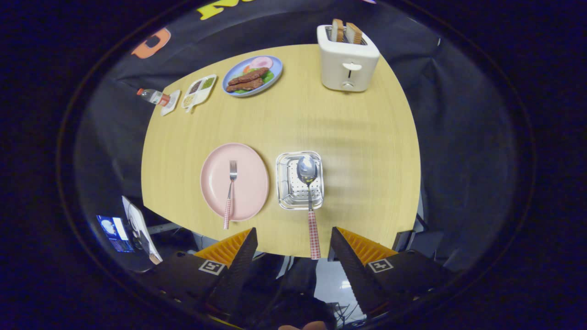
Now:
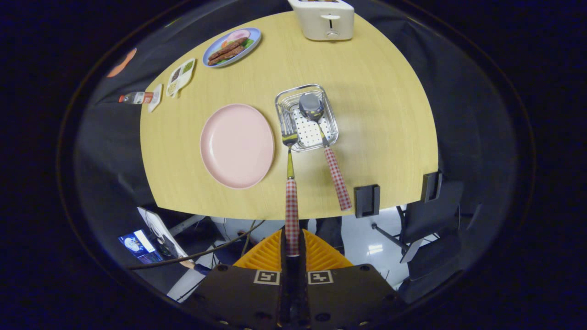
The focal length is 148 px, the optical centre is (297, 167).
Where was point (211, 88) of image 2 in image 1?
[223, 116]
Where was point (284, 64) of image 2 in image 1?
[294, 112]
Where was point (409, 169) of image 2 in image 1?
[384, 227]
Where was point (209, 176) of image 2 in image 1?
[203, 199]
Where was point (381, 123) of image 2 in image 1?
[369, 184]
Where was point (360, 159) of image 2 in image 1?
[341, 214]
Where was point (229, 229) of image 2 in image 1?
[205, 243]
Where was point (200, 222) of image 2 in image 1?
[179, 229]
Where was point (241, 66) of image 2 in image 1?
[256, 102]
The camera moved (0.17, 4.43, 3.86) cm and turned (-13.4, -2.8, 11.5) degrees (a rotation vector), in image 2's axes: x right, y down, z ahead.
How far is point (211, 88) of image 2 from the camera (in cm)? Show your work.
Same point in image 1: (223, 116)
Lens distortion: too large to triangulate
Depth ≈ 30.1 cm
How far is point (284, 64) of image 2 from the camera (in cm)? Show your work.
Same point in image 1: (294, 112)
Lens distortion: too large to triangulate
Depth ≈ 25.8 cm
